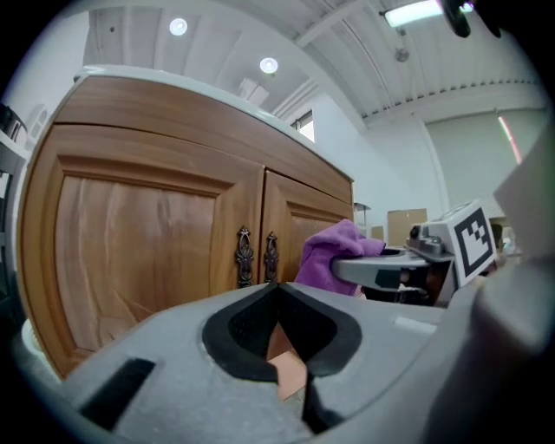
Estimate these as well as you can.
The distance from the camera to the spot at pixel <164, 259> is 0.094 metres.
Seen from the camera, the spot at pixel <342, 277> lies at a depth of 0.132 metres.
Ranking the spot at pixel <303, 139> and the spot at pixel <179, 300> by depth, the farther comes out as the spot at pixel <303, 139>.
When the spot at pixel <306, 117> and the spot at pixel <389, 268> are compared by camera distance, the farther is the spot at pixel <306, 117>.
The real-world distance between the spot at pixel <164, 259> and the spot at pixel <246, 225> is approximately 0.088 metres.
